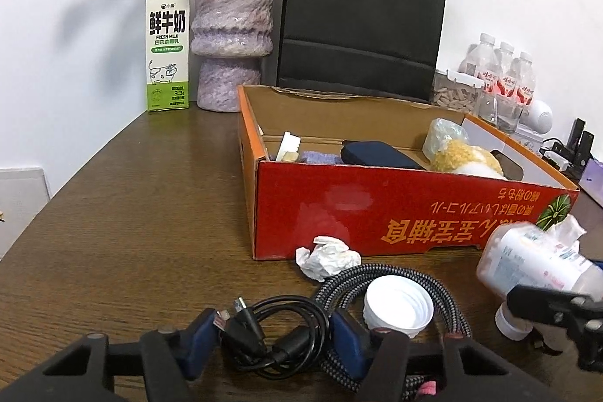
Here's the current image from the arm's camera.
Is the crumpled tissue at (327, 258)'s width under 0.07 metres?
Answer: Yes.
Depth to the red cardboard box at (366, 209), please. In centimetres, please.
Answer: 19.8 centimetres.
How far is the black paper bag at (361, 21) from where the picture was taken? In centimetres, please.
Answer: 41.7 centimetres.
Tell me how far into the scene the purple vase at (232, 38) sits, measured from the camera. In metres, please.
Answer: 0.420 metres.
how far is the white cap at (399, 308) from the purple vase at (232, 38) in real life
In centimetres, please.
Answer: 43.7 centimetres.
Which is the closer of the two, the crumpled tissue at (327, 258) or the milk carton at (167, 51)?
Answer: The crumpled tissue.
